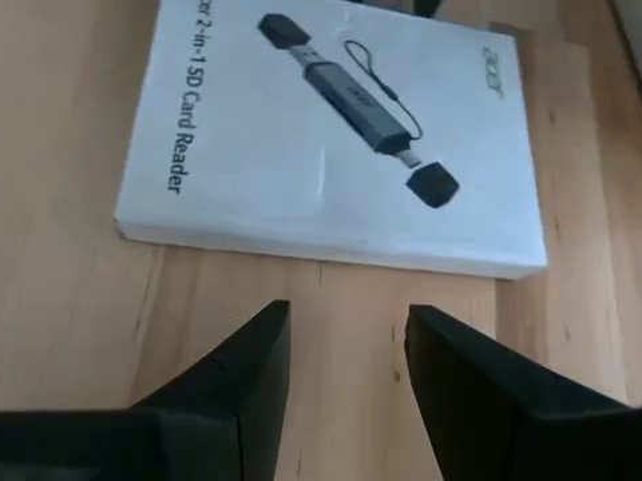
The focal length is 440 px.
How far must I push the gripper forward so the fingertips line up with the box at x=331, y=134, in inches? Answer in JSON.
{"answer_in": 1.0}

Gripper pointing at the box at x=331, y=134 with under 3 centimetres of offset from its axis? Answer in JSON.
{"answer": false}

